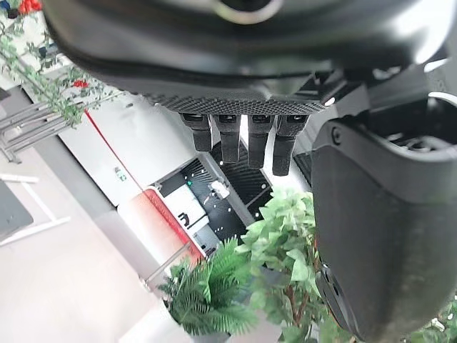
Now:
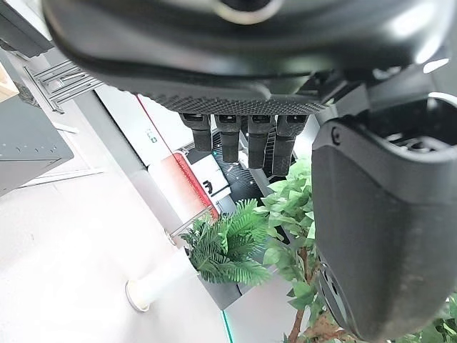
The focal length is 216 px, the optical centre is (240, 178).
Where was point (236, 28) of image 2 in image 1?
on the gripper
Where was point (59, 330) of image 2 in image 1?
out of view
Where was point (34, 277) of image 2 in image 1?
out of view
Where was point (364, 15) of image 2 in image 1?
on the gripper
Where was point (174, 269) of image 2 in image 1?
[153, 326]
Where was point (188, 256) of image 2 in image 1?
[168, 308]
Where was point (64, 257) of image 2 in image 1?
[25, 331]
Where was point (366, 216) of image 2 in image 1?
on the gripper
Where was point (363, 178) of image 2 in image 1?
on the gripper
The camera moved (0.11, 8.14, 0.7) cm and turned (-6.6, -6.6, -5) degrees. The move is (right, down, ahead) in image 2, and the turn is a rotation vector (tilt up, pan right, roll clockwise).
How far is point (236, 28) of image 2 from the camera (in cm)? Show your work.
Match in image 1: it moves with the camera, so can't triangulate
Estimated depth ≈ 4.8 cm
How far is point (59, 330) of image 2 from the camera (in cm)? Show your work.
Match in image 1: out of view, so can't triangulate
Estimated depth ≈ 83.5 cm
